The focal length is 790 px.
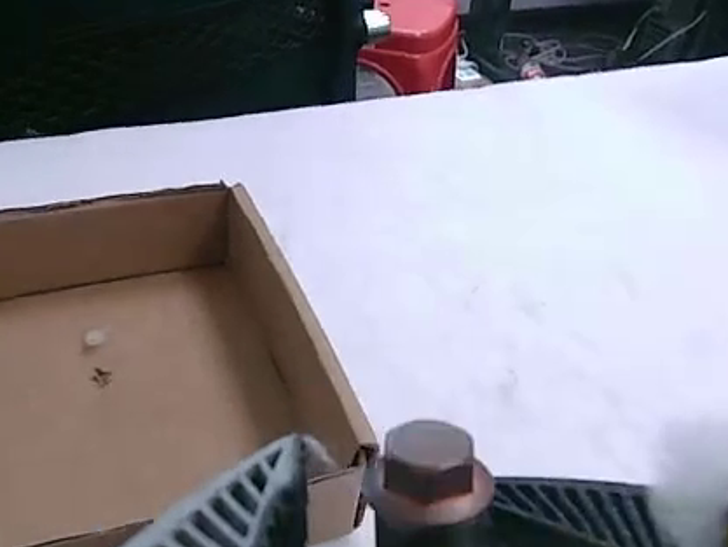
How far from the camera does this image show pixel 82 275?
0.339 meters

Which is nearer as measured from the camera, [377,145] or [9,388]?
[9,388]

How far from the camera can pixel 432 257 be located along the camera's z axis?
1.185 ft

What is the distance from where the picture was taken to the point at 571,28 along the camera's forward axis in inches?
81.59

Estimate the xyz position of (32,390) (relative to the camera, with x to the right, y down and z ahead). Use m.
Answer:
(-0.125, 0.044, 0.293)

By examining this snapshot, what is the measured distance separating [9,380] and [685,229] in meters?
0.308

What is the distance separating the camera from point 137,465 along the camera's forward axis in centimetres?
26.8

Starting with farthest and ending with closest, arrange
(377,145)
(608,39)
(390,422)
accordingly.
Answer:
(608,39), (377,145), (390,422)

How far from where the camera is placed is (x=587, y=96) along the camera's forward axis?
49.1 centimetres

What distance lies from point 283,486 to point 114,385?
0.199 meters

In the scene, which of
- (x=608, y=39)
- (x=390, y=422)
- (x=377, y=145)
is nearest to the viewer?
(x=390, y=422)

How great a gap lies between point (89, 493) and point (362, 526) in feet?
0.299

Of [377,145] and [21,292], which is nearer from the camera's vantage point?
[21,292]

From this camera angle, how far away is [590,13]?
2.145 m

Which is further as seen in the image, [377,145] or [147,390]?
[377,145]

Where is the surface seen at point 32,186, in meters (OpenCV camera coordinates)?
(-0.169, -0.044, 0.401)

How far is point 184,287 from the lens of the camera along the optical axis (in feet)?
1.116

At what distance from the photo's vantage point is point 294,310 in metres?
0.280

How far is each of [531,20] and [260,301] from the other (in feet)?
6.516

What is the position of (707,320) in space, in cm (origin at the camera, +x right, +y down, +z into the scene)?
(14.4, 2.0, 33.4)

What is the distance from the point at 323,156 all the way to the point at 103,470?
21.9cm

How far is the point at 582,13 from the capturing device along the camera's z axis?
2.137 meters

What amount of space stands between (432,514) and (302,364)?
162mm
